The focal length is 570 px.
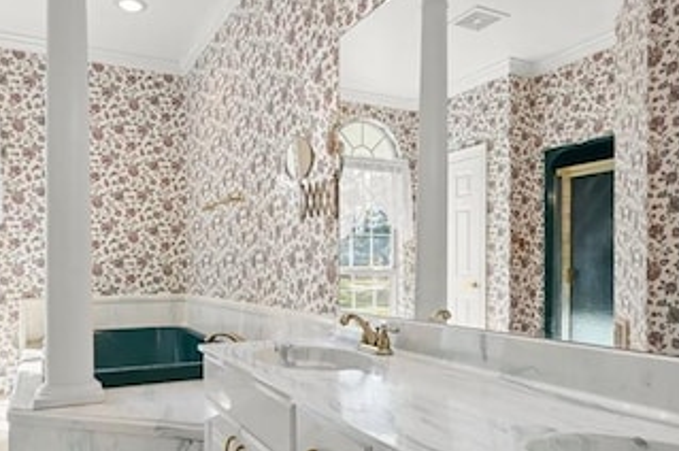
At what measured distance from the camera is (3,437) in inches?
120

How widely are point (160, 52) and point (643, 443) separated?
4.42 meters

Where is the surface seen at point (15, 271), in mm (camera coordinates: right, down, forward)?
(-2355, 345, 4095)

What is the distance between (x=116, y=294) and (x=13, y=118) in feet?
4.83

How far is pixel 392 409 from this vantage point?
1091 mm

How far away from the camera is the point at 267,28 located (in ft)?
10.2

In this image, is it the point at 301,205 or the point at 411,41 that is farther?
the point at 301,205

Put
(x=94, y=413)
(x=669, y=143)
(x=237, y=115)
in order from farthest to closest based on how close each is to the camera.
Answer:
(x=237, y=115) > (x=94, y=413) > (x=669, y=143)

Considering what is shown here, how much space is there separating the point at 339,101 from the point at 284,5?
0.91 m

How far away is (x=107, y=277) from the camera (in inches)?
172

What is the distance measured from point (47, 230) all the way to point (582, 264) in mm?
2115

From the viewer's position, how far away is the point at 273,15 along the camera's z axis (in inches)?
120

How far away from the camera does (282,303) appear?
2.80 meters

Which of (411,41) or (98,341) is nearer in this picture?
(411,41)

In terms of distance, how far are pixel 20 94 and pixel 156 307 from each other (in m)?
1.85

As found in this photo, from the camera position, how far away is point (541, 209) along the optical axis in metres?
1.39

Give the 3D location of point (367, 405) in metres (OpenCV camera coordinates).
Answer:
(0.05, 0.36, 1.13)

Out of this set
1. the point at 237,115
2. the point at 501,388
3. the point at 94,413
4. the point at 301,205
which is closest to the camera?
the point at 501,388

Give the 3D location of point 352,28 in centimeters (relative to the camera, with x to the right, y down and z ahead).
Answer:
(4, -71, 217)

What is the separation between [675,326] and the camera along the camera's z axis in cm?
106

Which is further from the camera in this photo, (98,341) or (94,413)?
(98,341)

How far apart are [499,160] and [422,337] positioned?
1.83 feet

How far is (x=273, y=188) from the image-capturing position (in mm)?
2991
